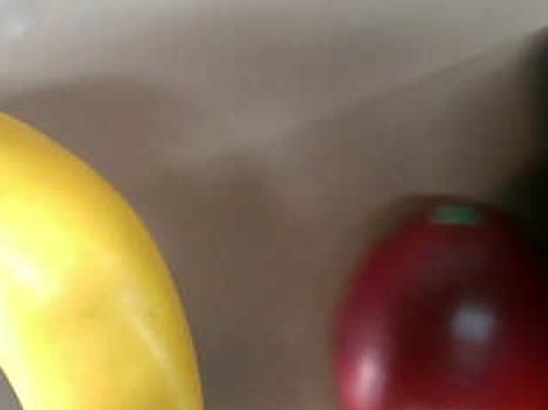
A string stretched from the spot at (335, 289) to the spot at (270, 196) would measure 3.9 centimeters.
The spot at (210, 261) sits 22.0 centimeters from the camera.
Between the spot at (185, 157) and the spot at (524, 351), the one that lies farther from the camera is the spot at (185, 157).
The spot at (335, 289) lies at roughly 22.6 centimeters from the camera.
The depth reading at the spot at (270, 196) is 21.5 centimeters.
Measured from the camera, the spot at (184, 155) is 20.8 centimeters away.
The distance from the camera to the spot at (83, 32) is 19.4 centimeters.
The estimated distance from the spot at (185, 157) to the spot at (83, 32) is 4.8 centimeters.
